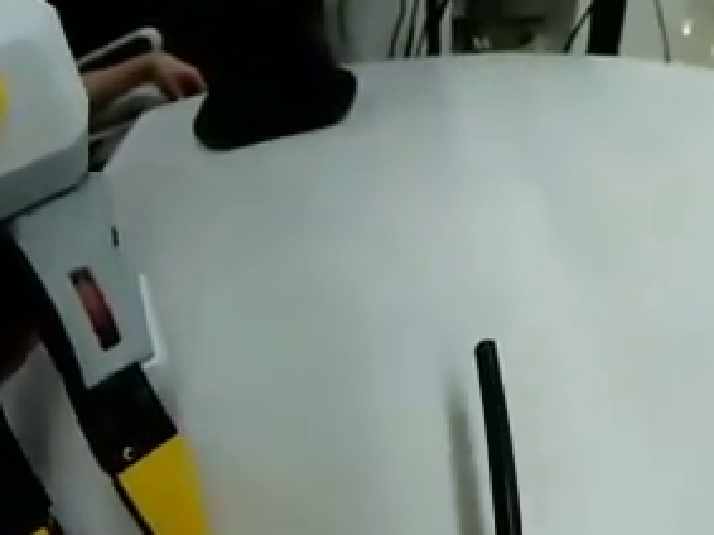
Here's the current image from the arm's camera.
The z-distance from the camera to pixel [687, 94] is 12 inches.
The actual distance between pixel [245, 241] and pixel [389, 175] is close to 3 inches.
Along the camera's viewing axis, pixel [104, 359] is 5 inches out.
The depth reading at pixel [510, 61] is 14 inches.
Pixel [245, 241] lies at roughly 9 inches from the camera.
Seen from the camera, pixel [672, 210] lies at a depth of 9 inches.
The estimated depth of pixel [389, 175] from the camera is 10 inches.
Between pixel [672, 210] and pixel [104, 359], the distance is 9 inches.
